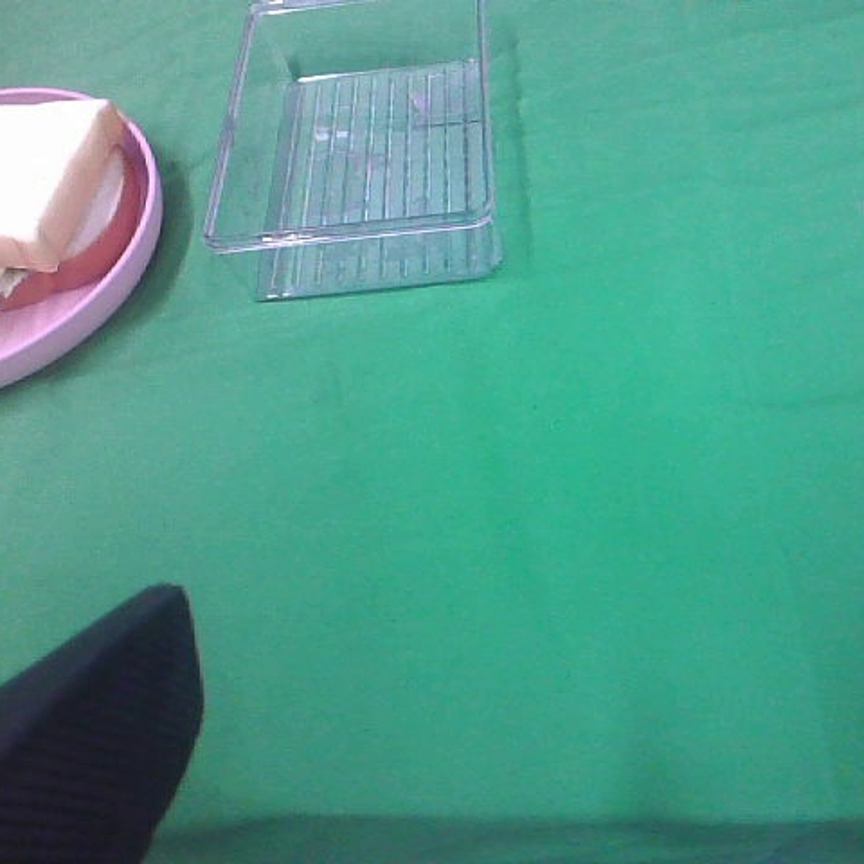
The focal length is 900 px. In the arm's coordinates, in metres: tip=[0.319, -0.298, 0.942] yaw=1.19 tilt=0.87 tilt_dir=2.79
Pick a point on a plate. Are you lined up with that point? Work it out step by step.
Plate: pixel (8, 346)
Spot straight below the gripper: (527, 794)
Error right in the picture: about -0.243 m
Error up in the picture: about 0.200 m
Picture right, in the arm's axes = (cos(yaw), sin(yaw)) = (cos(1.19), sin(1.19)) = (0.372, 0.928)
Picture up, in the arm's axes = (-sin(yaw), cos(yaw)) = (-0.928, 0.372)
Move = error right * picture right + error up * picture up = -0.243 * (0.372, 0.928) + 0.200 * (-0.928, 0.372) = (-0.276, -0.151) m
Target = tip + move = (0.319, -0.298) + (-0.276, -0.151) = (0.043, -0.449) m
Length of the move = sqrt((-0.276)^2 + (-0.151)^2) = 0.315 m
Lined up (within 0.02 m)? 0.315 >= 0.02, so no
